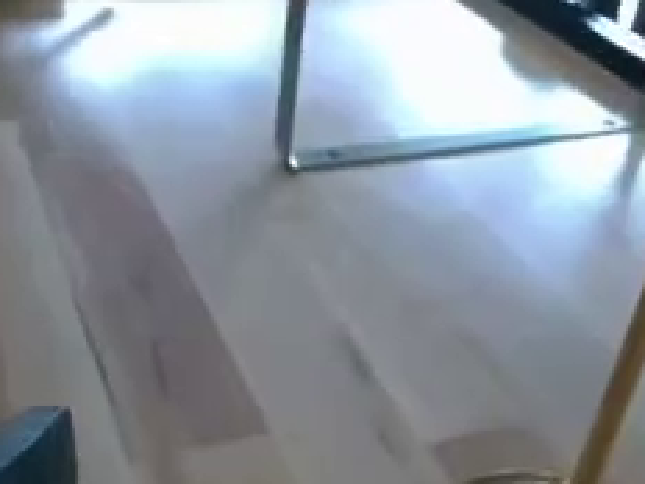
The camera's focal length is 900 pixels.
(1) I want the one farther from the camera, pixel (207,201) or the tall gold holder seen at (610,396).
Solution: pixel (207,201)
(2) What distance is pixel (298,371) from the camera at? Give it in m.
Solution: 0.298 meters
(3) Which is the far one, pixel (173,109) or pixel (618,279)?
Solution: pixel (173,109)
(4) Can you estimate how far pixel (246,324) is from the tall gold holder seen at (610,396)? Give it in m.
Solution: 0.147 meters
(5) Depth of pixel (246,324) from the viewer? Give it in m.
Solution: 0.317 meters
(6) Is pixel (337,43) less than 0.8 meters away from where the picture was taken?
Solution: yes
(7) depth of pixel (18,6)
Give it in m.
Solution: 0.557 meters
